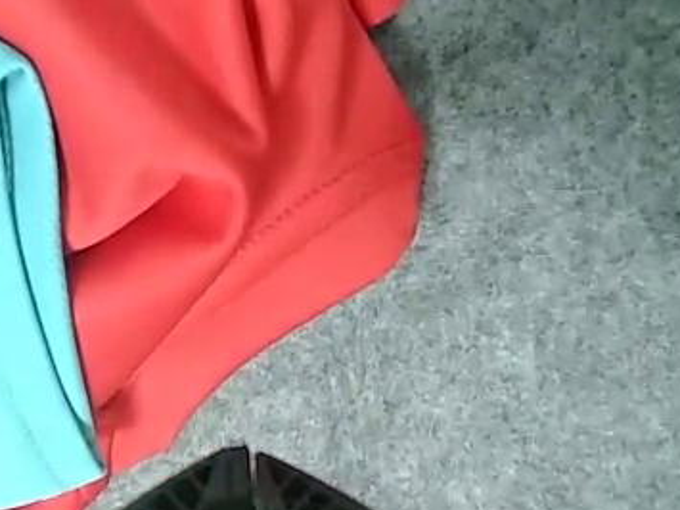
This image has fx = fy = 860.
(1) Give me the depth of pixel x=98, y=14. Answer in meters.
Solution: 0.164 m
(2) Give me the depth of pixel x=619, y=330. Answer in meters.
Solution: 0.219 m
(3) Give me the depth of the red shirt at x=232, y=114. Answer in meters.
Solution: 0.167 m
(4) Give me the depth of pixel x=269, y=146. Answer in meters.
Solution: 0.172 m
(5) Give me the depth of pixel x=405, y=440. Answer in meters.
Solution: 0.229 m
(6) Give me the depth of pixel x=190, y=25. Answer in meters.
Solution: 0.167 m
